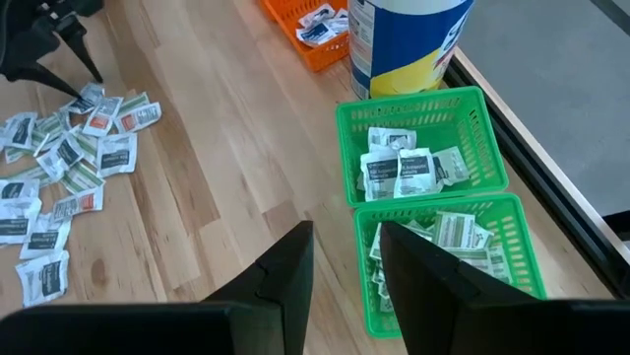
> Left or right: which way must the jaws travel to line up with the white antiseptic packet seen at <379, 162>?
right
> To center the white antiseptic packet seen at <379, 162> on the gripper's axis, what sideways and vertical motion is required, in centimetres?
right by 5.3, down by 5.2
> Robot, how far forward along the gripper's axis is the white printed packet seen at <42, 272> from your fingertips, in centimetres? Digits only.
20.5
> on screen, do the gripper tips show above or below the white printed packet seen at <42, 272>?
above
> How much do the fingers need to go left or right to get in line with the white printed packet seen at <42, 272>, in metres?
left by 0.333
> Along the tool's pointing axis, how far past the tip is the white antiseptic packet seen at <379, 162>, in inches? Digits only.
9.3
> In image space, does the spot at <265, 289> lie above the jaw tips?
no
